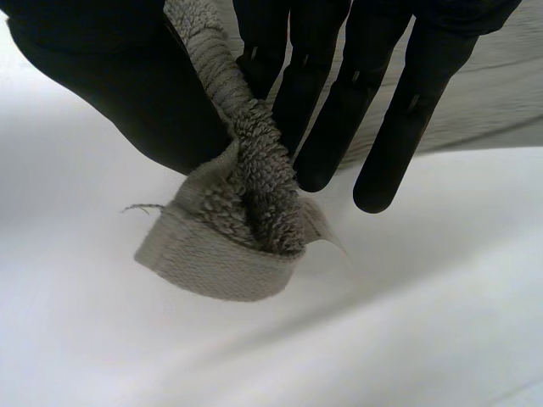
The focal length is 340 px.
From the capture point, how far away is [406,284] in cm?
21.2

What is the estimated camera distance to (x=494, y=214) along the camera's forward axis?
227 mm

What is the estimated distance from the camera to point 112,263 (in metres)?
0.184

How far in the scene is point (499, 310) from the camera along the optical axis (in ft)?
0.721

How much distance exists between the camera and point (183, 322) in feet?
0.626

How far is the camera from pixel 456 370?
0.698ft

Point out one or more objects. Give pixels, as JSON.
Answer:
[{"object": "towel", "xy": [247, 220]}]

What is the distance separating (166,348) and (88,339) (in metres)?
0.043

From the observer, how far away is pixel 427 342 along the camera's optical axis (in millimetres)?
212

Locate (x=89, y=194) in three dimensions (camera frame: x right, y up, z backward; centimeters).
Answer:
(-9.9, 0.3, -18.3)

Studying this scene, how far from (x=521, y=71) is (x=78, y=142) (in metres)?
0.304

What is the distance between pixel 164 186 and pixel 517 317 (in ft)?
0.797

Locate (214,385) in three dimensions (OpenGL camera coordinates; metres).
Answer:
(-0.032, -0.108, -0.194)

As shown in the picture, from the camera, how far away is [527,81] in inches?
9.60
